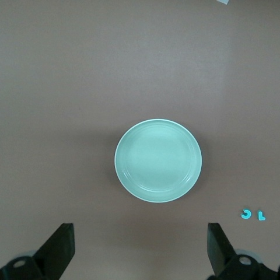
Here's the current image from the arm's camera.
(1) How far is the spot at pixel (71, 197) to the green plate at pixel (158, 168)? Reply in plain English.
Solution: roughly 229mm
(2) The spot at pixel (59, 232) or the green plate at pixel (158, 168), which one's closer? Reply in plain English.
Solution: Going with the spot at pixel (59, 232).
(3) The spot at pixel (2, 96) is less than 900mm from camera, true? Yes or no?
Solution: Yes
